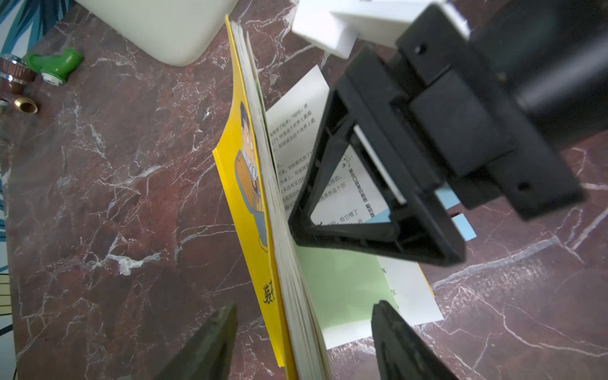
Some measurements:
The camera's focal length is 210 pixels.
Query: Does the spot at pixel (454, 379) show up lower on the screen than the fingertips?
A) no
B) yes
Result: B) yes
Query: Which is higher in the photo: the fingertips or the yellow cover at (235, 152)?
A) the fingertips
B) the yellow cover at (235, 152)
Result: B) the yellow cover at (235, 152)
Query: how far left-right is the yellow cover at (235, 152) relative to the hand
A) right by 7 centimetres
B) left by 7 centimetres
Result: B) left by 7 centimetres
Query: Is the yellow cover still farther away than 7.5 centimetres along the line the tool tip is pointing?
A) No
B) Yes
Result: B) Yes
